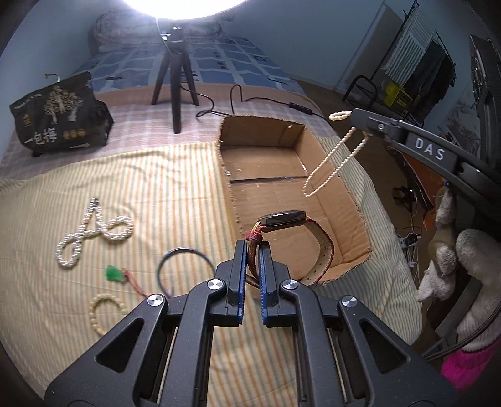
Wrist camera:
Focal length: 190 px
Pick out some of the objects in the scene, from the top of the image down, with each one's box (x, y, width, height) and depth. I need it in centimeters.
black tripod: [151, 26, 48, 108]; 25.2 cm
cardboard box: [220, 116, 152, 167]; 32.9 cm
dark bangle bracelet: [156, 247, 59, 51]; 21.6 cm
green pendant: [106, 265, 21, 18]; 17.7 cm

